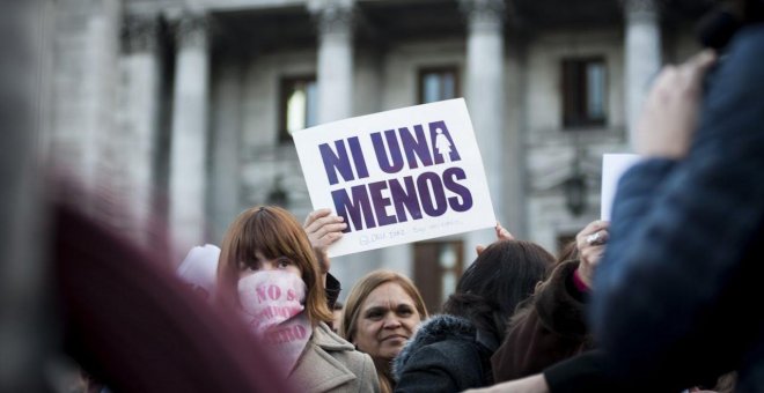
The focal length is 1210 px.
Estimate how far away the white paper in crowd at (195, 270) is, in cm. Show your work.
Opposite edges: (208, 243), (208, 296)
Real size ≈ 17.2 cm
Apparent size = 296 − 243 = 53 px
Depth = focal length × real size ÷ apparent size = 1210 × 17.2 ÷ 53 = 392.7 cm
